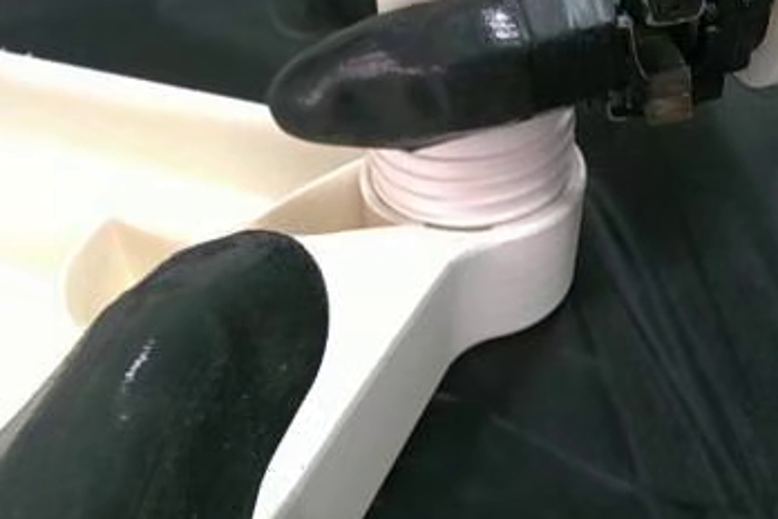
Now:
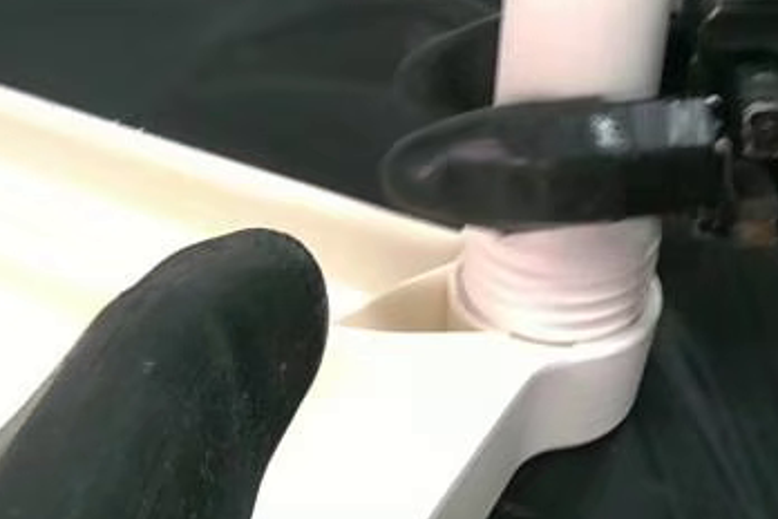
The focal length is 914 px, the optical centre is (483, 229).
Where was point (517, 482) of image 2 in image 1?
[451, 371]
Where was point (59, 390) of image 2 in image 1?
on the gripper
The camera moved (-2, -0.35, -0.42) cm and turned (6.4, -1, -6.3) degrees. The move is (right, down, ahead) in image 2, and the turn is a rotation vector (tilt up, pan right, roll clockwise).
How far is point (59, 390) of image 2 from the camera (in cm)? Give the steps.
In image 1: it moves with the camera, so can't triangulate
Estimated depth ≈ 6.7 cm
